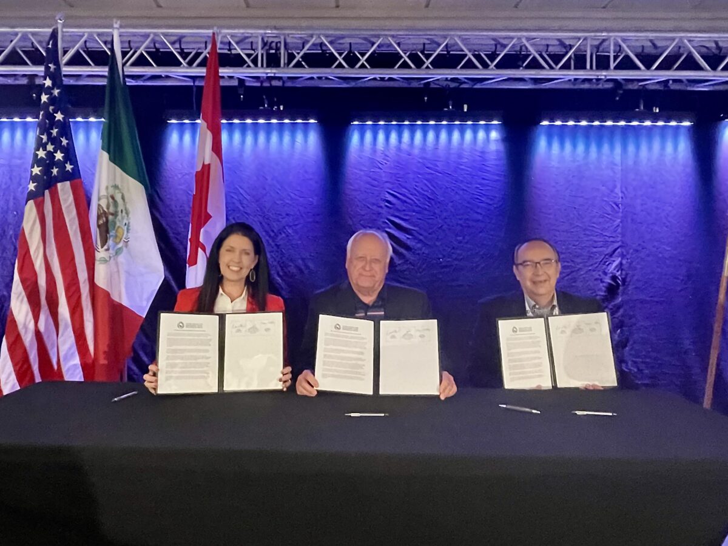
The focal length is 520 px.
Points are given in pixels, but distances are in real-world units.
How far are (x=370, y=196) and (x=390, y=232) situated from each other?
0.31 metres

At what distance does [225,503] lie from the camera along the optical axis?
125 centimetres

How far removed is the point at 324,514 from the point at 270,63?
3.31m

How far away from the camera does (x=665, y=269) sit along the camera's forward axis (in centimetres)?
379

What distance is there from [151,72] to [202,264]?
51.5 inches

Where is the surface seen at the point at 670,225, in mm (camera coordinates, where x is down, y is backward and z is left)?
(-350, -3838, -2255)

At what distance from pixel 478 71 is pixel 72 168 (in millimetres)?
2473

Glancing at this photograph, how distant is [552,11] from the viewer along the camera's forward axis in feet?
10.5

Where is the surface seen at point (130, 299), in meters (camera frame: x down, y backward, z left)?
(0.16, -3.00, 1.34)

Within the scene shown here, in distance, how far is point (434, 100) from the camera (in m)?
3.76

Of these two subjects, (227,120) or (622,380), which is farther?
(227,120)

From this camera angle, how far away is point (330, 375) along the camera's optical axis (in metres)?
1.75

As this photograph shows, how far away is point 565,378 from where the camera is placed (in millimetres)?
1865

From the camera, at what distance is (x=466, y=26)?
3.21 m

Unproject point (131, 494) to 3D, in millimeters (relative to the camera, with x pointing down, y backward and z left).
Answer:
(537, -1264, 562)

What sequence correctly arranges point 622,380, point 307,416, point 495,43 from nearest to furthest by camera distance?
point 307,416 < point 622,380 < point 495,43

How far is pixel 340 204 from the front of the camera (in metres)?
3.85

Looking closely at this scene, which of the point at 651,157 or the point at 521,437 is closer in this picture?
the point at 521,437

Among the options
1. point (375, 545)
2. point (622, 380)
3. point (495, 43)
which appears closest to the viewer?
point (375, 545)

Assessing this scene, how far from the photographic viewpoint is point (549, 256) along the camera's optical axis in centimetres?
245

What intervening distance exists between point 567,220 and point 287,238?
2.06 metres

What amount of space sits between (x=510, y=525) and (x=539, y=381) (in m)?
0.73
